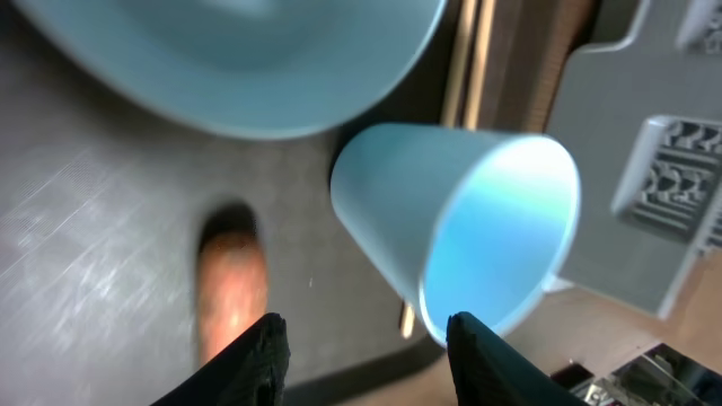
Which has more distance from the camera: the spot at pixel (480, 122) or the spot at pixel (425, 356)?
the spot at pixel (425, 356)
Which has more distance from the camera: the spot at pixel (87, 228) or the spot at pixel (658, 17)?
the spot at pixel (658, 17)
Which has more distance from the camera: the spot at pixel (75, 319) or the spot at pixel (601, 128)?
the spot at pixel (601, 128)
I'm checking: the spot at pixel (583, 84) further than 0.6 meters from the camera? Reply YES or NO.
NO
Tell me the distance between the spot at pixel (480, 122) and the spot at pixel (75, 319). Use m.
0.214 meters
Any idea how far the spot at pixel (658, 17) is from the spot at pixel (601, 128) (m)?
0.063 meters
